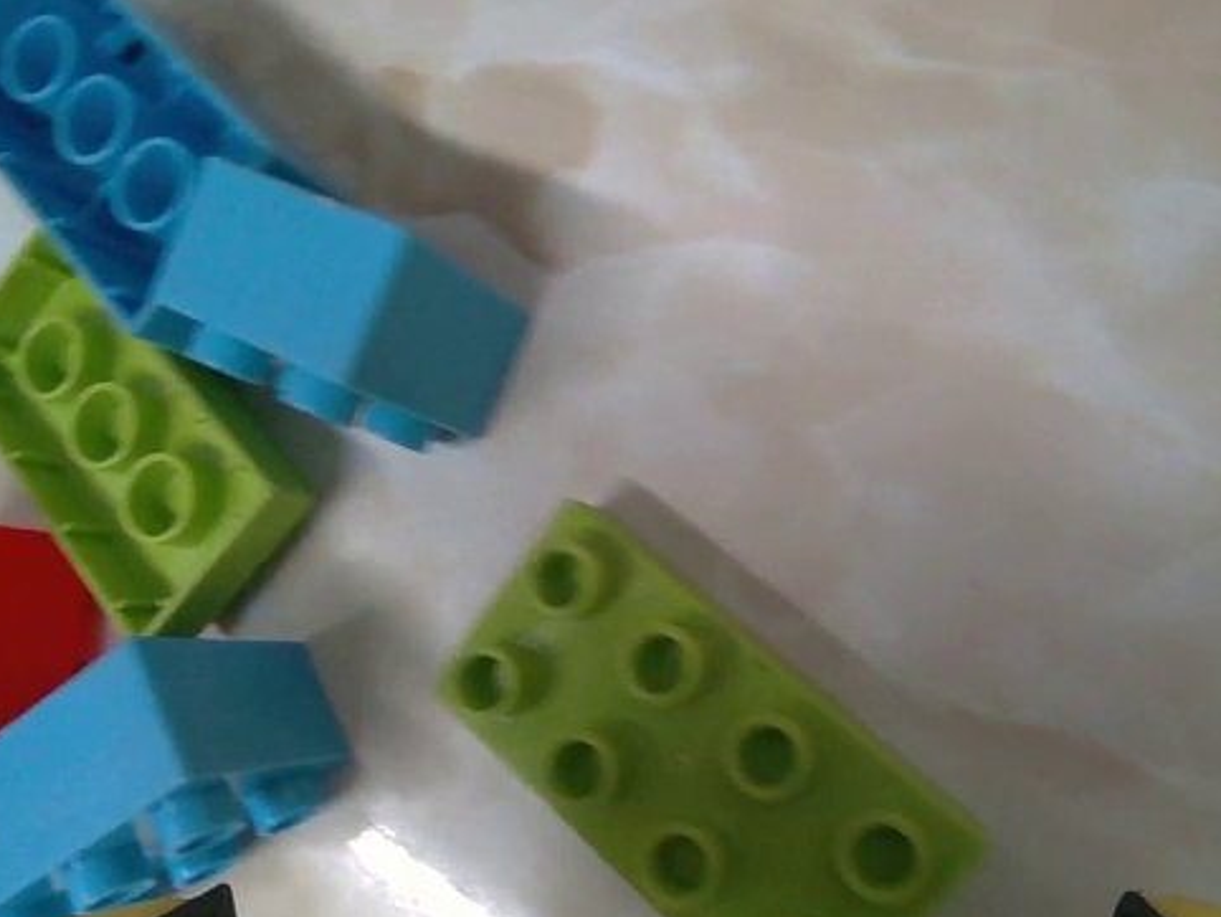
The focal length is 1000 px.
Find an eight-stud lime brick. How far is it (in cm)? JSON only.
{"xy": [718, 778], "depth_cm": 11.4}
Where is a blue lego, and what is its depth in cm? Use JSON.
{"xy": [290, 290], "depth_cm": 11.4}
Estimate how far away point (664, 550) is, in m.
0.130
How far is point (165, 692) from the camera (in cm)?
11.7
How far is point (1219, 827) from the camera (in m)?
0.107
